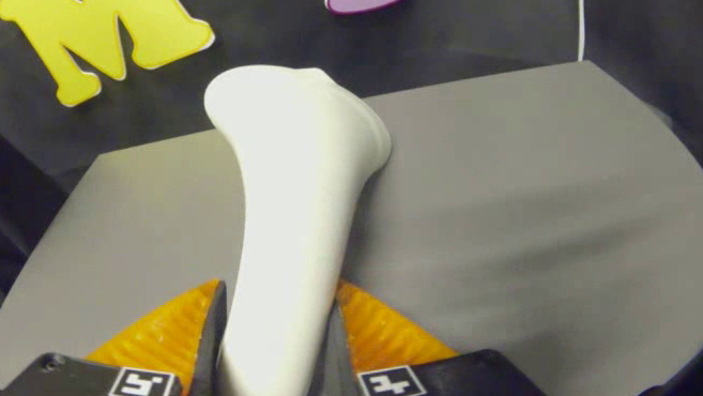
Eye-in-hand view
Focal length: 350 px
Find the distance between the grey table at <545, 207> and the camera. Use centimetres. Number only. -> 13.7
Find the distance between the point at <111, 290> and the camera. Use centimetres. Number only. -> 16.6
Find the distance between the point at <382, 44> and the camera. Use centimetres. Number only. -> 56.1
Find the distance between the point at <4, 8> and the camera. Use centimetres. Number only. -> 27.7
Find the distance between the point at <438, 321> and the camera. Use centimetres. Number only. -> 12.0
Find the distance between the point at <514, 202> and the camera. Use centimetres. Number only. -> 14.6
